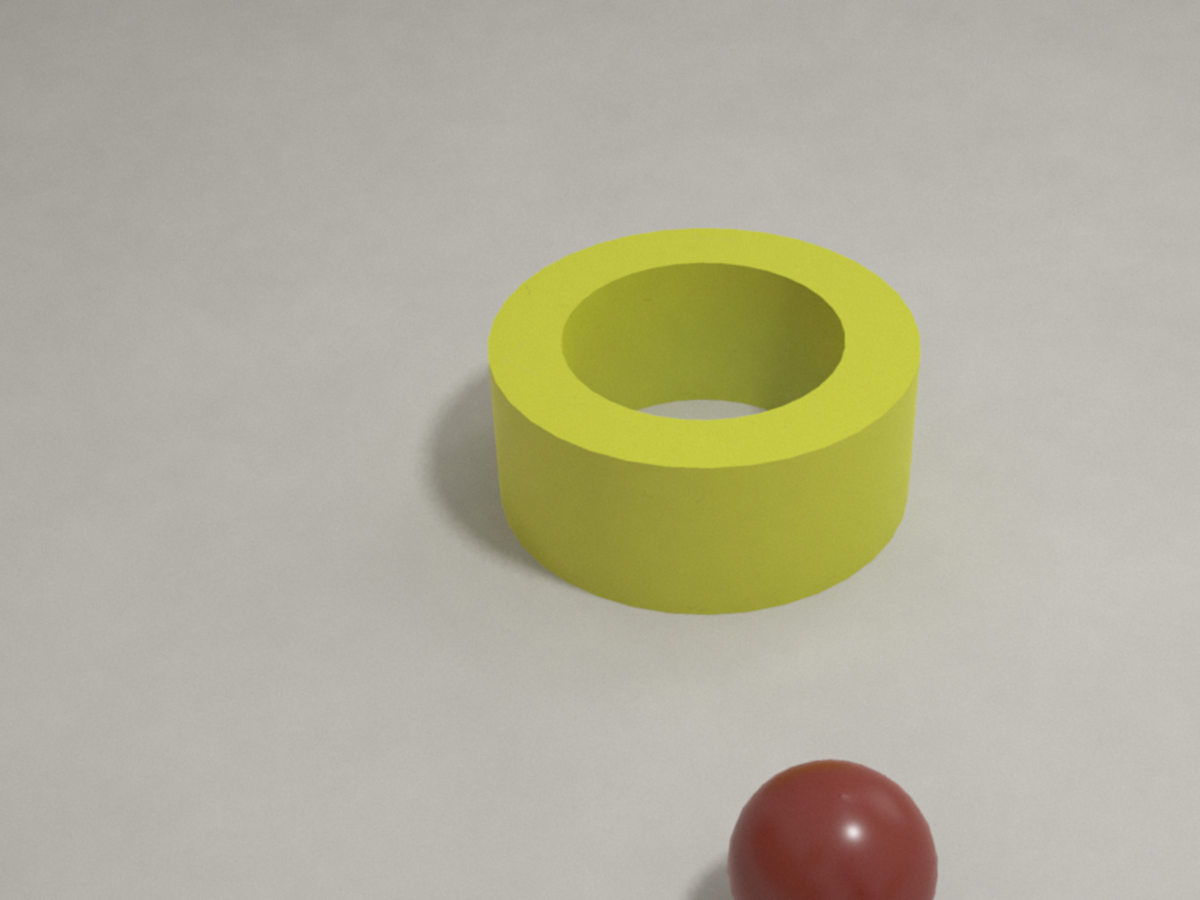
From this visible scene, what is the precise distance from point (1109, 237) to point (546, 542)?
249 millimetres

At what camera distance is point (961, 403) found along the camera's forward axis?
52.5cm

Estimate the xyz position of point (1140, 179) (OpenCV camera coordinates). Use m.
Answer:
(0.193, -0.097, 0.629)

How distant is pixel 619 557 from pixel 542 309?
3.07 inches

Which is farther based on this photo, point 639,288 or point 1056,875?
point 639,288

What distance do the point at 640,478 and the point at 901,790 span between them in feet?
0.358

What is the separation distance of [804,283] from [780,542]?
8.5cm

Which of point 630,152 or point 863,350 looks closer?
point 863,350

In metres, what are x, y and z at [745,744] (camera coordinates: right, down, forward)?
(0.035, 0.070, 0.419)

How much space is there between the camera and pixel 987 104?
681 mm

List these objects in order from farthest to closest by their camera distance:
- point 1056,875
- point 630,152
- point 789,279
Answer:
point 630,152 > point 789,279 > point 1056,875

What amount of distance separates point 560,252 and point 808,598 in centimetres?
19.2

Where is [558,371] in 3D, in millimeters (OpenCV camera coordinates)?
(-11, -21, 461)

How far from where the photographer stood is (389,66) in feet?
2.387

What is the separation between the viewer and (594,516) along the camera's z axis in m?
0.446

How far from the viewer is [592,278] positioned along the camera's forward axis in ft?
1.632

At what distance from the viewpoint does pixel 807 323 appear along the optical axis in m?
0.496

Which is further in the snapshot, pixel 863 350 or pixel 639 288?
pixel 639 288

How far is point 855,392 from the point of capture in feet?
1.473

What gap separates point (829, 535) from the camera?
450mm

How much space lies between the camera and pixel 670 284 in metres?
0.506

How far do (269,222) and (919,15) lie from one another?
30.0 cm

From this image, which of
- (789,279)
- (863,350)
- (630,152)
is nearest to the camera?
(863,350)
